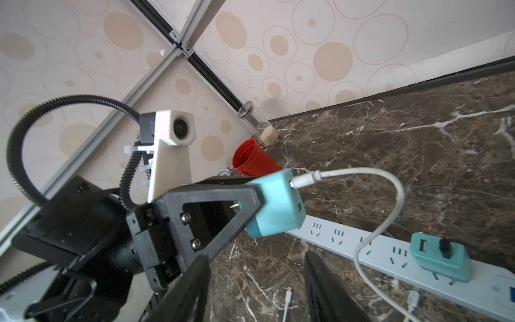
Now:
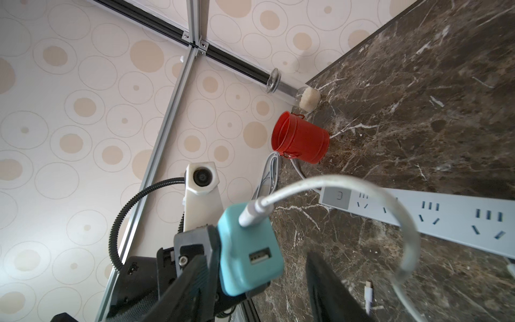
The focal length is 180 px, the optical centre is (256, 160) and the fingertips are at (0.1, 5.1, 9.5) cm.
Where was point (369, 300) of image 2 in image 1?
[288, 301]
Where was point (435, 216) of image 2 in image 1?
[340, 239]
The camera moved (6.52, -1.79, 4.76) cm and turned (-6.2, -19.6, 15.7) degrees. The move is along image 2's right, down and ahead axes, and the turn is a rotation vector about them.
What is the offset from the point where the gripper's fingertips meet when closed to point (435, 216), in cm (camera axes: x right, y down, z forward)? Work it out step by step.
In image 1: (340, 239)
Lens distortion: small, but non-square pixels can throw off triangulation
Depth ≈ 19.2 cm
Right of the camera ≈ 19.1 cm
Down from the camera ≈ 5.6 cm
From the fingertips = (right, down, depth) − fingertips = (19.1, 5.6, 19.2) − (0.1, 5.1, 9.5) = (19.0, 0.5, 9.7) cm
Between the fingers? no
